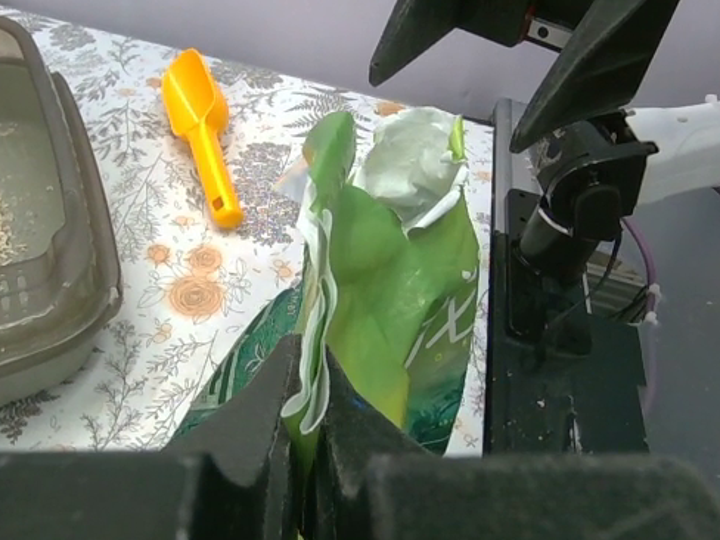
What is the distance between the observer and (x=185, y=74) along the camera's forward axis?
0.575 meters

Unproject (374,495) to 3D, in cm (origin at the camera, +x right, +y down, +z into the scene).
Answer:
(0.1, 1.3, 3.3)

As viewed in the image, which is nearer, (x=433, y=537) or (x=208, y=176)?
(x=433, y=537)

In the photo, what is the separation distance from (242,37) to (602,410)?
59.8cm

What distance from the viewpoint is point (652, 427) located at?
1.487 ft

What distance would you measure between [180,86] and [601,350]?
18.11 inches

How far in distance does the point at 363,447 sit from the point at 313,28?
71.6 centimetres

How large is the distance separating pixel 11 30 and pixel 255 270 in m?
0.284

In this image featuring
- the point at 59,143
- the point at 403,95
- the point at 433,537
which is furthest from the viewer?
the point at 403,95

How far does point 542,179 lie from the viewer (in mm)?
475

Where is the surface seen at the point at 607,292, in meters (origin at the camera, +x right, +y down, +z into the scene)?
(0.225, 0.021, 0.546)

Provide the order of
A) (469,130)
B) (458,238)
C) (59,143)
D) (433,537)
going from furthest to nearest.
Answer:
(469,130) > (59,143) > (458,238) > (433,537)

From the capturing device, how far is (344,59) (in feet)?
2.423

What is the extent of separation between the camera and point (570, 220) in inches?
18.74

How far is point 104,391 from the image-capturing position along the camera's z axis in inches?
14.83

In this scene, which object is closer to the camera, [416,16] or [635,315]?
[416,16]

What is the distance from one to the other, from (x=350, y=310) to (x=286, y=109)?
0.527 m

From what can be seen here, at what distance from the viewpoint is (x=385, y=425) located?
0.090 metres

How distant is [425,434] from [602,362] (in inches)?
11.59

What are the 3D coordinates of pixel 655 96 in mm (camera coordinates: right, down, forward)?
(354, -208, 726)

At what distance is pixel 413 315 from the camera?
194mm

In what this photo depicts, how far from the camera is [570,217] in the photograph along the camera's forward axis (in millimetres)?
472

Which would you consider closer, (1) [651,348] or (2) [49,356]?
(2) [49,356]
